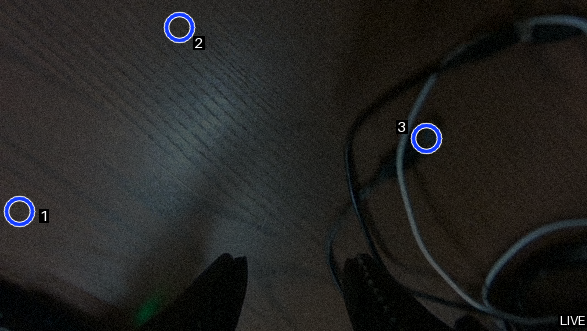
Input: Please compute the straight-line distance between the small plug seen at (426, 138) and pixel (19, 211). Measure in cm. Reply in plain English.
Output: Straight-line distance, the small plug seen at (426, 138) to pixel (19, 211): 29.2 cm.
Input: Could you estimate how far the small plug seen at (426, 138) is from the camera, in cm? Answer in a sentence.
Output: From where the picture was taken, the small plug seen at (426, 138) is about 17.7 cm away.
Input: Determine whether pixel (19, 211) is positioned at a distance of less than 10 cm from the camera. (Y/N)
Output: N
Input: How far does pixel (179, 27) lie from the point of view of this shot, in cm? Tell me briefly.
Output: The distance between the lens and pixel (179, 27) is 15.8 cm.
